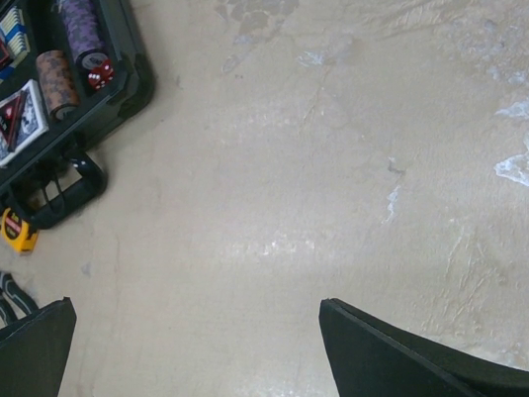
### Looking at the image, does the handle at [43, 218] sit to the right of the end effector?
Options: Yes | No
No

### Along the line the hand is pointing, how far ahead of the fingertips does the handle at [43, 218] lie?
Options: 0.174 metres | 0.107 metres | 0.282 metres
0.282 metres

